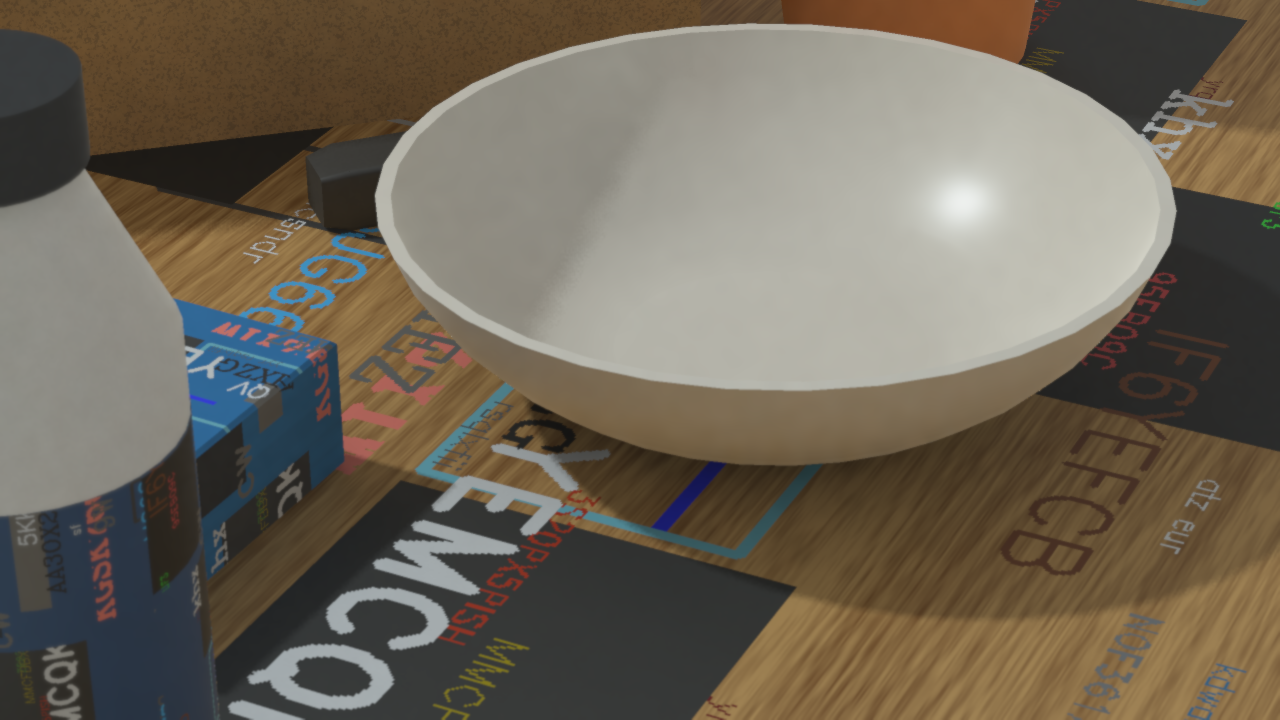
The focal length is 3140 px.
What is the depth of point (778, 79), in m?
0.666
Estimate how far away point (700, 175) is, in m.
0.662
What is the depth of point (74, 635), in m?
0.441
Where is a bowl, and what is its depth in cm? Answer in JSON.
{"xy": [774, 236], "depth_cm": 65.7}
